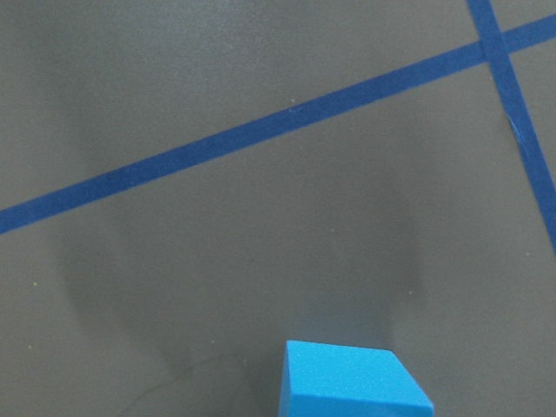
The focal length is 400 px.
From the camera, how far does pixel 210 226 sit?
183 mm

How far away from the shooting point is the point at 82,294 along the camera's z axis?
0.182 metres

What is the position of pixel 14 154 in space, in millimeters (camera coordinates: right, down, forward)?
(-120, -24, 181)

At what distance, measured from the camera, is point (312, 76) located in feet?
0.597

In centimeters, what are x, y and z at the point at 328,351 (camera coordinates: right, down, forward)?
(2.2, 6.1, 17.1)

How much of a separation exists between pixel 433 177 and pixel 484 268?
48 mm

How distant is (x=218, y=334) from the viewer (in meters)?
0.184

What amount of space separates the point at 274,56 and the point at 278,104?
2.2cm

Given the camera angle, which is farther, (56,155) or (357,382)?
(56,155)

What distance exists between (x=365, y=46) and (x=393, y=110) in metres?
0.032

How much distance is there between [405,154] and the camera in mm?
183

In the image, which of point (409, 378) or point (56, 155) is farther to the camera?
point (56, 155)

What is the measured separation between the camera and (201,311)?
18.3cm

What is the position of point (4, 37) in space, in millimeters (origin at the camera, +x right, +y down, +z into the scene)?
(-124, -77, 180)

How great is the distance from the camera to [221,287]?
0.601ft

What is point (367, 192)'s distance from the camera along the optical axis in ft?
0.601

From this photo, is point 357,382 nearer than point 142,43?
Yes

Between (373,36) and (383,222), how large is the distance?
0.085 m

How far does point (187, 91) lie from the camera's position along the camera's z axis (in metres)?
0.182

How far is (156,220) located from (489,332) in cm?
16.1

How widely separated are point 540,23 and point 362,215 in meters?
0.120
